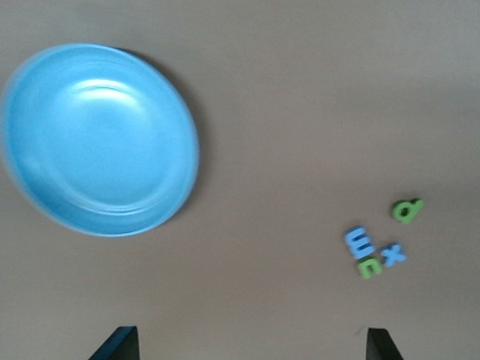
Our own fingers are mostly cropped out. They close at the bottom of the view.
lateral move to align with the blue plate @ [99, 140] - left: 7.1 in
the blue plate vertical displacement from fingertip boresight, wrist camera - up: 4.3 in
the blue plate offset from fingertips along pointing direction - 10.2 in
